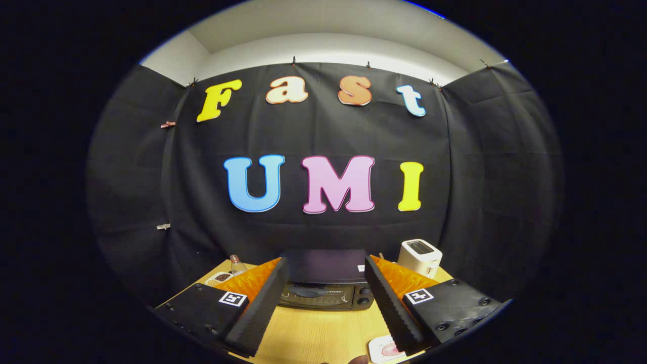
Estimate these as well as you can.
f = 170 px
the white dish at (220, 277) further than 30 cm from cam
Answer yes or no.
Yes

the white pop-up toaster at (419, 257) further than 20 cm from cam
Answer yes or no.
Yes

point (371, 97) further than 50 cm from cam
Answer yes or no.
Yes

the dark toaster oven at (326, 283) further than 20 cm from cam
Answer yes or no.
Yes

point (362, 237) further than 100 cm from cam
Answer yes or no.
No

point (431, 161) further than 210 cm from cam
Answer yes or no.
No

